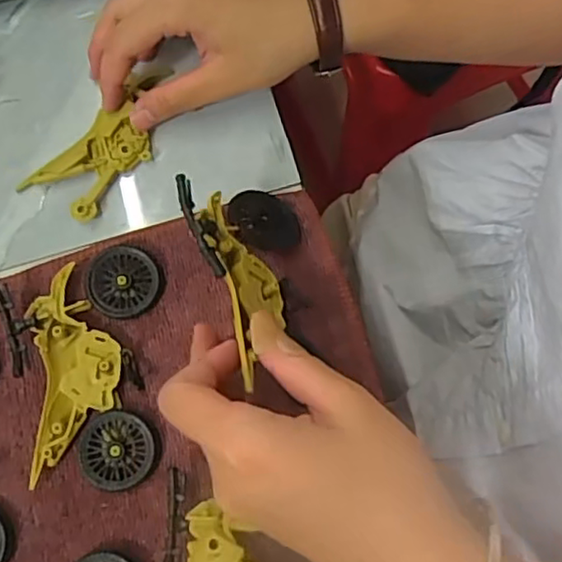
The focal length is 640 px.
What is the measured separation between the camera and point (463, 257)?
0.426 meters

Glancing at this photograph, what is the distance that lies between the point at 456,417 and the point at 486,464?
1.48 inches

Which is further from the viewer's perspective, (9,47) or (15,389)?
(9,47)

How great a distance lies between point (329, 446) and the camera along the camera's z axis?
0.722 ft

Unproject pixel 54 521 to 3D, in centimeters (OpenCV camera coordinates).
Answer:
(-10.9, 11.5, 30.9)

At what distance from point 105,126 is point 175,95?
0.049m

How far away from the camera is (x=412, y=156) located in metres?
0.468

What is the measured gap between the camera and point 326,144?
2.889ft

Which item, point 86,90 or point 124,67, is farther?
point 86,90

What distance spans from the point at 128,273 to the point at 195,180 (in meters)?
0.066

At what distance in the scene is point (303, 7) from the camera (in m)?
0.316

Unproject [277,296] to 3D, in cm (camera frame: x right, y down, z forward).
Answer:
(-0.2, 0.7, 30.6)

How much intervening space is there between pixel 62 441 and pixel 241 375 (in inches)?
4.37

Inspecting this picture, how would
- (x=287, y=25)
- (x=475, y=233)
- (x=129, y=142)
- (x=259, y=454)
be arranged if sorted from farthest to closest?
(x=475, y=233) > (x=129, y=142) > (x=287, y=25) > (x=259, y=454)

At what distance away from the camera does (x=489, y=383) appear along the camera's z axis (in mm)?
351

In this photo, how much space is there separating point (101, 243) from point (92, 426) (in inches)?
3.79

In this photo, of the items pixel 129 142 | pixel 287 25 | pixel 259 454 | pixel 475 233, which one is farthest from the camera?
pixel 475 233

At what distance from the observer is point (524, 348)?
1.043ft

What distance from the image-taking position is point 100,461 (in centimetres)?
30.8

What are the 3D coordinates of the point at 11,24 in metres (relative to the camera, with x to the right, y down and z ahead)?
(-0.162, -0.155, 0.378)

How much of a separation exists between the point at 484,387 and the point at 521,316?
0.052 metres

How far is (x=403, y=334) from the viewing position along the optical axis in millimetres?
455

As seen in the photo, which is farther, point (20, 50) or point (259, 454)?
point (20, 50)
